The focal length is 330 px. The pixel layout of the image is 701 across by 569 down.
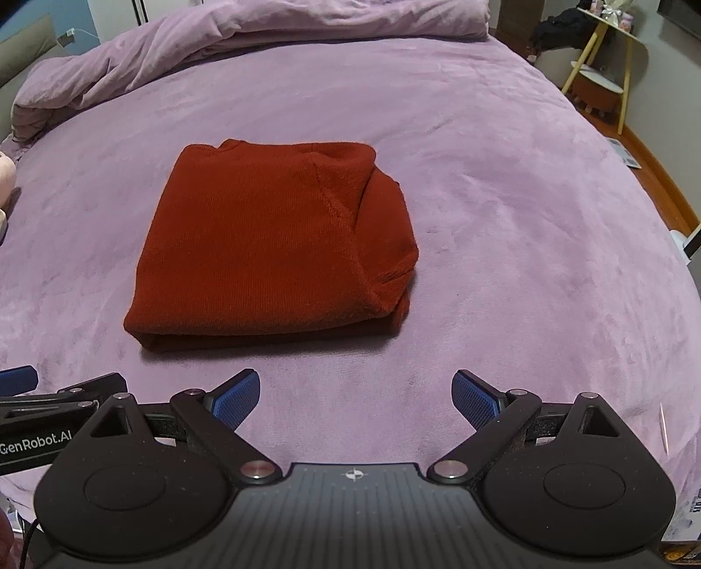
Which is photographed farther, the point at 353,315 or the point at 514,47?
the point at 514,47

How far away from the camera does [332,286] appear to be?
0.226 metres

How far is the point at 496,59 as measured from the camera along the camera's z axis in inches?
22.93

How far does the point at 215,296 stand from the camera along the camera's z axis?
0.759 ft

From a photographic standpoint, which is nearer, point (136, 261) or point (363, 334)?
point (363, 334)

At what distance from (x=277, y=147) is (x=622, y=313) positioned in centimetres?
41.7

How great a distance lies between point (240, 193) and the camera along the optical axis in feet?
0.904

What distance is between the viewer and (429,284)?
10.83 inches

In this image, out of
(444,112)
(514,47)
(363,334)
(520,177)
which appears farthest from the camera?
(514,47)

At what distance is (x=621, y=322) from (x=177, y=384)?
403 millimetres

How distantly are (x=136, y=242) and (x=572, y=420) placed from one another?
42.0 centimetres

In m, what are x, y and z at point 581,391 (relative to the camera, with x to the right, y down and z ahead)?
(0.181, 0.075, 0.208)

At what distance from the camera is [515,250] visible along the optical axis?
0.290 m

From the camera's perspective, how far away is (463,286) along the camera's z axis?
0.273 m

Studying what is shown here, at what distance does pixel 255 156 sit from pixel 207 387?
25.1 cm

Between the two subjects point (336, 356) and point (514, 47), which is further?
point (514, 47)

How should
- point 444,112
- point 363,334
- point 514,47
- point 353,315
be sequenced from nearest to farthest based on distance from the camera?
point 353,315 → point 363,334 → point 444,112 → point 514,47

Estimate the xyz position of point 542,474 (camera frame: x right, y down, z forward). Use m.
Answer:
(0.037, 0.035, 0.050)

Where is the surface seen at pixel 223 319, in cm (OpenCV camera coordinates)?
(-9.7, 1.6, 22.7)

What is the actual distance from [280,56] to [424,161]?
1.777ft

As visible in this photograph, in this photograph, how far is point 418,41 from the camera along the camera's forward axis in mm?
643

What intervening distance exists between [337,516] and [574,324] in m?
0.277

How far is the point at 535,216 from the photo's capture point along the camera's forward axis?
1.027ft
